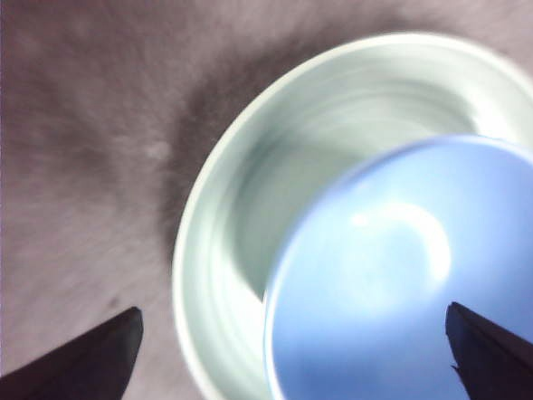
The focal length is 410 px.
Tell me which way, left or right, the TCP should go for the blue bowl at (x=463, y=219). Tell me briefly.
The blue bowl is positioned to the gripper's right.

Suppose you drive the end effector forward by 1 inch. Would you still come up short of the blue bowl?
yes

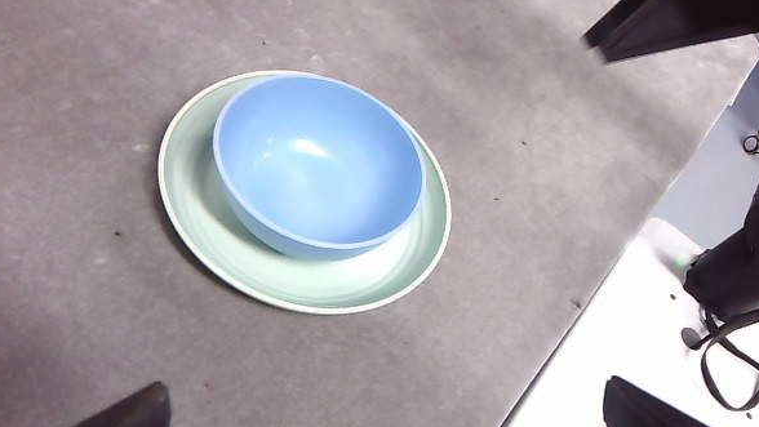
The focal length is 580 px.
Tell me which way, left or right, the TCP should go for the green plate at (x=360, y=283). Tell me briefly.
The green plate is positioned to the gripper's left.

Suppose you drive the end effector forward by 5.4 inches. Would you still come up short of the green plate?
yes

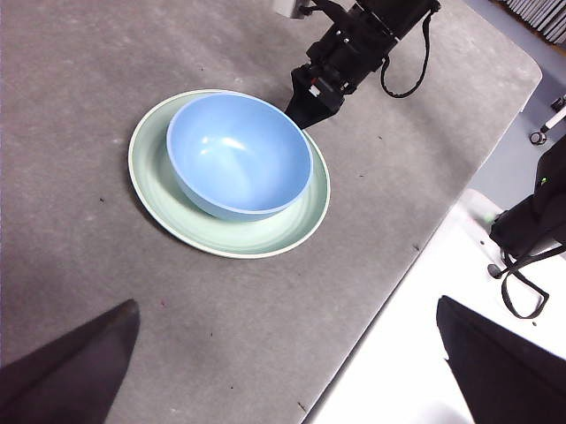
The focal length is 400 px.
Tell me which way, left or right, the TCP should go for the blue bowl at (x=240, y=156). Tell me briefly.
The blue bowl is positioned to the gripper's left.

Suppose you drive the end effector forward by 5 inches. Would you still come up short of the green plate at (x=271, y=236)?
yes

